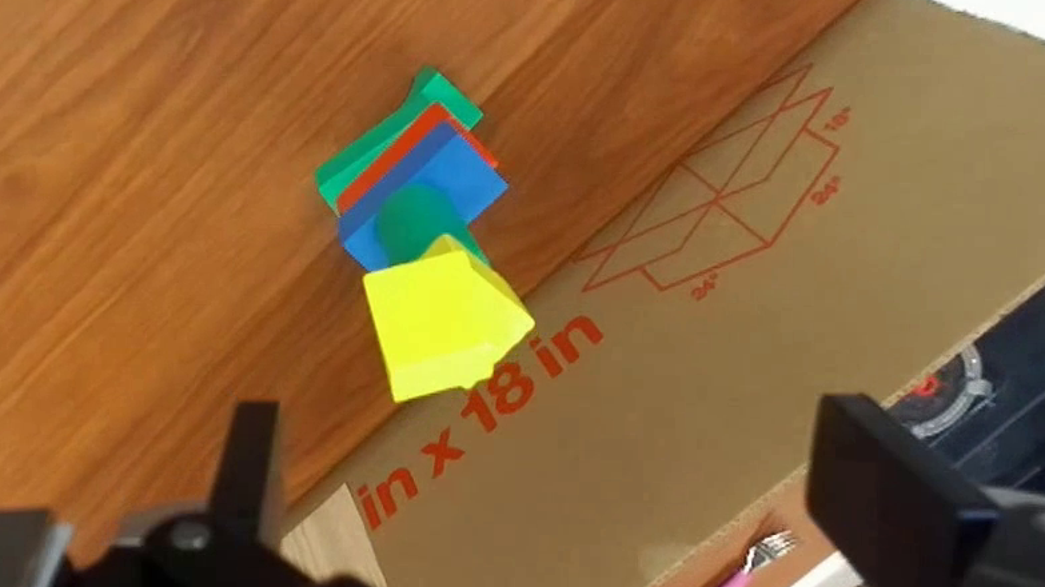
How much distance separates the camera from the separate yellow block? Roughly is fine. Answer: ~27 cm
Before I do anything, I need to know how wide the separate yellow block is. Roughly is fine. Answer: ~4 cm
